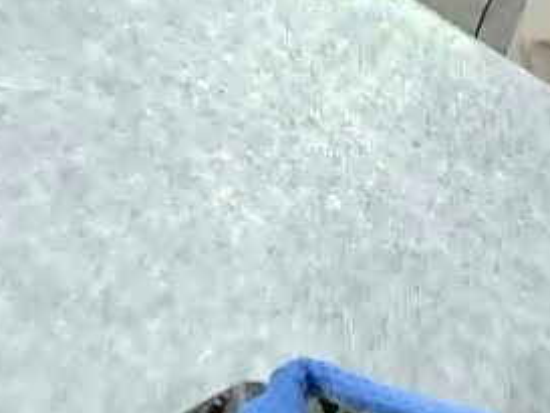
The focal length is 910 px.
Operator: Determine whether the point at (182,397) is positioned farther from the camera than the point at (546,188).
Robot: No
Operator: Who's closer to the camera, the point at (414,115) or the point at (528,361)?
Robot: The point at (528,361)
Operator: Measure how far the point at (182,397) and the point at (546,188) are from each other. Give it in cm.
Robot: About 20.5 centimetres
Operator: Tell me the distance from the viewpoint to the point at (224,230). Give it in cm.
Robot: About 43.1 centimetres
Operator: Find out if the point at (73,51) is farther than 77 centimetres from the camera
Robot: No
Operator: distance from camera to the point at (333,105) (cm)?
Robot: About 47.8 centimetres
